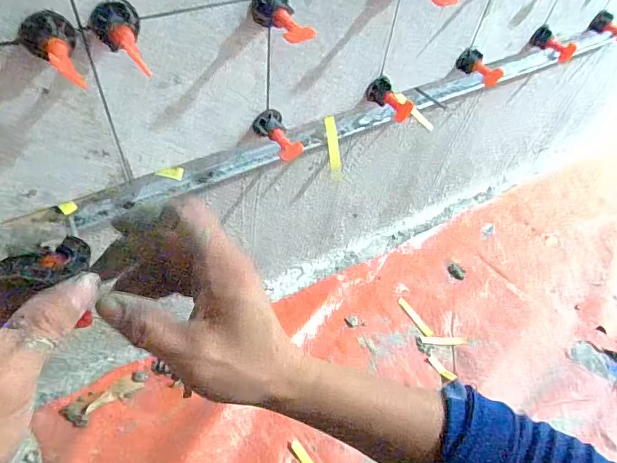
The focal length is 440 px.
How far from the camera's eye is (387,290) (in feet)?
2.67

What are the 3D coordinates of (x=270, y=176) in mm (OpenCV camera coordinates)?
(-49, -73, 576)

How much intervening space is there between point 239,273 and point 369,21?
0.33 metres

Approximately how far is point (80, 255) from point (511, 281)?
822 millimetres

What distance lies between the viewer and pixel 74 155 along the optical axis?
373mm

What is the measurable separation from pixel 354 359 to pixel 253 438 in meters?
0.20

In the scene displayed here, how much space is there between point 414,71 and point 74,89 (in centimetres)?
38.2

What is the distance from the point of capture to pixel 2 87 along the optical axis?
1.003 feet

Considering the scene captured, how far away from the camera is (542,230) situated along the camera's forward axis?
3.141 ft

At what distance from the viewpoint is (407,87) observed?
0.55 meters

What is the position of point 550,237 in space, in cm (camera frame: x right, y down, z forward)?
(52.5, 1.3, 95.0)

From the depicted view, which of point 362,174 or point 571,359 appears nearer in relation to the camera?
point 362,174

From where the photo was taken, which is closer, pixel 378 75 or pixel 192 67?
pixel 192 67

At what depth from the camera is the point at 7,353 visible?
186 millimetres

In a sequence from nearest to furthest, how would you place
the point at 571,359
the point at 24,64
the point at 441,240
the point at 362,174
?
1. the point at 24,64
2. the point at 362,174
3. the point at 571,359
4. the point at 441,240

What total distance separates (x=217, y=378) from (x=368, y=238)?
66.4cm

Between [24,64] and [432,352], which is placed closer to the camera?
[24,64]

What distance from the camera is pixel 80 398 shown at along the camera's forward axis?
2.097ft

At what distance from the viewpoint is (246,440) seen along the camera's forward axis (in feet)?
2.06

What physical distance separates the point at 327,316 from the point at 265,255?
0.16m

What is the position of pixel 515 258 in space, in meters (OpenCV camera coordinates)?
(0.424, 0.055, 0.898)

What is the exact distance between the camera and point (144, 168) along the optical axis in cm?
42.4

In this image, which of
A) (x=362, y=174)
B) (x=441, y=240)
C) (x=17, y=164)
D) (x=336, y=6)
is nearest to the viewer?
(x=17, y=164)
